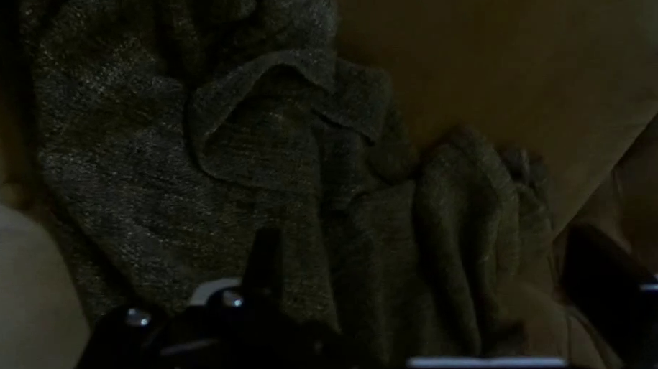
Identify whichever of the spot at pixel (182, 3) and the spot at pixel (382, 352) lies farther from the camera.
the spot at pixel (382, 352)
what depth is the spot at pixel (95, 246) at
0.33 m
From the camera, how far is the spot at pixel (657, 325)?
0.10 m
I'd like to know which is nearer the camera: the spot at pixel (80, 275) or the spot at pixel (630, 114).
the spot at pixel (80, 275)
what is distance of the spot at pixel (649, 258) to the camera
0.80 m
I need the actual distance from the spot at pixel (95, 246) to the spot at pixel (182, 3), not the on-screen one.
0.17 m
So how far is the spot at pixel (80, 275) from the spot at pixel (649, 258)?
0.79 m
